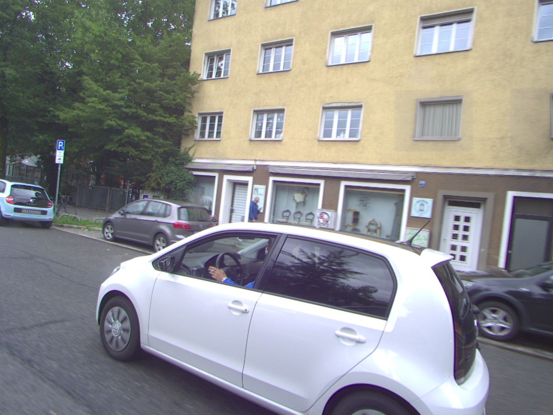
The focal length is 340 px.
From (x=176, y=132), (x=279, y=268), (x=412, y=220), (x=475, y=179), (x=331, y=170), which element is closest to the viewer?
(x=279, y=268)

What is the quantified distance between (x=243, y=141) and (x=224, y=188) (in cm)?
241

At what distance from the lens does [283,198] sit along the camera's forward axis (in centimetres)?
1605

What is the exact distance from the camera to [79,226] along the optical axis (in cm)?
1349

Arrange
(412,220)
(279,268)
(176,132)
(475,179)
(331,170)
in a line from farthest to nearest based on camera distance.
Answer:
(176,132) → (331,170) → (412,220) → (475,179) → (279,268)

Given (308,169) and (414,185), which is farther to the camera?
(308,169)

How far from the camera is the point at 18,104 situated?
17.0 meters

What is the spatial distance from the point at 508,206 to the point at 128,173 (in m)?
17.5

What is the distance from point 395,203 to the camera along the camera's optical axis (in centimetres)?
1334

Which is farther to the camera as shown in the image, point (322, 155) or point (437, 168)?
point (322, 155)

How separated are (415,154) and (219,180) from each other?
30.0 ft

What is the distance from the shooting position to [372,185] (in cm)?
1343

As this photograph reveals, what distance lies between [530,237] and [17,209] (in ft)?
55.5

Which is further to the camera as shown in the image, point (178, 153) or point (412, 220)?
point (178, 153)

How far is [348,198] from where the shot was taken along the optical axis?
14.5 metres

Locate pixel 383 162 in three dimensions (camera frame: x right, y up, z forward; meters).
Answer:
(4.13, 1.69, 13.28)

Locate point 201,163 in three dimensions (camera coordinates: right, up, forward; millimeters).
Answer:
(-3900, 2224, 17753)

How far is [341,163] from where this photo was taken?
46.0 ft

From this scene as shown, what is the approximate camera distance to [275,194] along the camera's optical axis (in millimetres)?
16055

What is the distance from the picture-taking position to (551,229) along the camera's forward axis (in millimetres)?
10812

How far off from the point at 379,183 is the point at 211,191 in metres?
8.89

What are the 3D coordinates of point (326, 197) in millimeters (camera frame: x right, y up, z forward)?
(2064, 381, 14304)

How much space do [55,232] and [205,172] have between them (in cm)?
741
